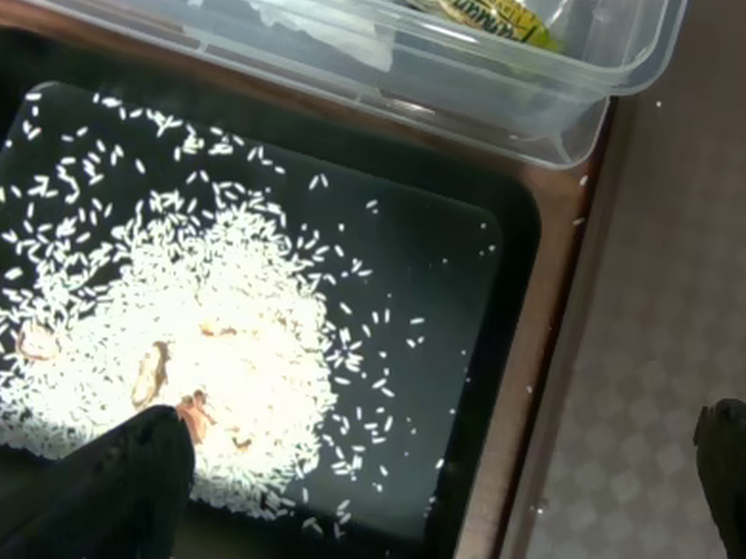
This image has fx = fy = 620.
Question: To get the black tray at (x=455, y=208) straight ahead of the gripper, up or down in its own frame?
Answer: down

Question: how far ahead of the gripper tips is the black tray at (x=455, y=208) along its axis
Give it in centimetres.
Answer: 20.9 cm

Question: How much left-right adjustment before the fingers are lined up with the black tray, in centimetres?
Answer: 0.8 cm to the right

